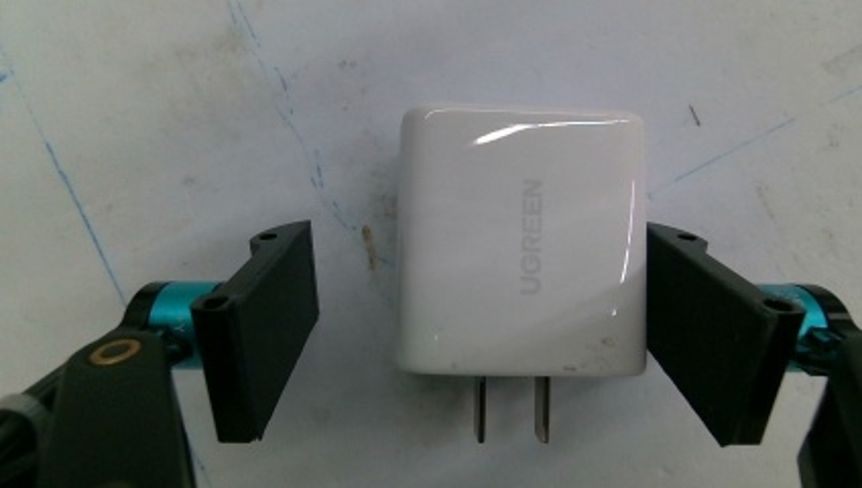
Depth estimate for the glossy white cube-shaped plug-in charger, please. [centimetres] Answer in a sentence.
The image puts the glossy white cube-shaped plug-in charger at a depth of 8.1 cm.
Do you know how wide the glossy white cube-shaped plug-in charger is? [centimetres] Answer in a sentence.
The glossy white cube-shaped plug-in charger is roughly 4.3 cm across.
